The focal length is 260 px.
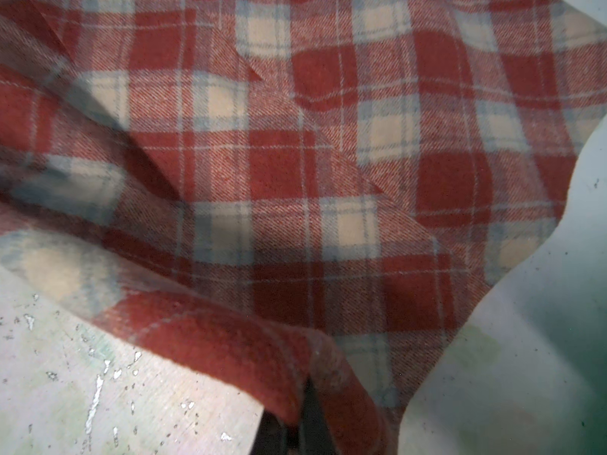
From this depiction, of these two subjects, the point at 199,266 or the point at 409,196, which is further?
the point at 409,196

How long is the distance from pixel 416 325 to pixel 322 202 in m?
0.102

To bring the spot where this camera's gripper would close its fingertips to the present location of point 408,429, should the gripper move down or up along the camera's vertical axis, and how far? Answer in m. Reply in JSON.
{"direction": "down", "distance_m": 0.075}

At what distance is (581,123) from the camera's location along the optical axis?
23.0 centimetres

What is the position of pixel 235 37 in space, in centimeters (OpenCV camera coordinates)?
(-5.4, -13.9, 20.1)

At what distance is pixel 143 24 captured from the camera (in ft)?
0.640

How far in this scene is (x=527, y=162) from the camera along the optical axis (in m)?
0.211

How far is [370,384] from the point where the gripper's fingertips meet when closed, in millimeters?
100

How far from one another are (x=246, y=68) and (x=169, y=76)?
0.058 metres

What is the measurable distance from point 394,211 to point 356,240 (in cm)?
3.5

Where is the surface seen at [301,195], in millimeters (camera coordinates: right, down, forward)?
(-2, -21, 185)

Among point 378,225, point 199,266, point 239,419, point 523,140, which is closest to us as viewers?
point 239,419

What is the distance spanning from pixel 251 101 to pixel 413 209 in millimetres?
140

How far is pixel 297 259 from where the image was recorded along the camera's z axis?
0.177m

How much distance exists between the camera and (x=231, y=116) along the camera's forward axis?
0.188m

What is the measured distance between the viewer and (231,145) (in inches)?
7.28

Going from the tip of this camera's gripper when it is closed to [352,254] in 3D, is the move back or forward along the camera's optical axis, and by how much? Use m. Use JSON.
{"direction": "forward", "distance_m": 0.090}

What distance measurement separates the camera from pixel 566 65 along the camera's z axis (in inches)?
9.20

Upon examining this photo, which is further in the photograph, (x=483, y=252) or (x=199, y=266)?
(x=483, y=252)

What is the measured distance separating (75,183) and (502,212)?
0.298 meters

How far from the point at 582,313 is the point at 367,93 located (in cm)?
22.8

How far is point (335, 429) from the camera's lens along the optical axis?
0.112m

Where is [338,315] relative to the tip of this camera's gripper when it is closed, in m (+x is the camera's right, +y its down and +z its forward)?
(0.030, 0.002, 0.079)

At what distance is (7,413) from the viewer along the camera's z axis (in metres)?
0.148

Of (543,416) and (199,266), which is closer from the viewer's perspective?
(199,266)

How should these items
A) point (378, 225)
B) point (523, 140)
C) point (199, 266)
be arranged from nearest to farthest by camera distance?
1. point (199, 266)
2. point (378, 225)
3. point (523, 140)

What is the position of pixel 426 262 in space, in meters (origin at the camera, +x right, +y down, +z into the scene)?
(0.087, 0.024, 0.188)
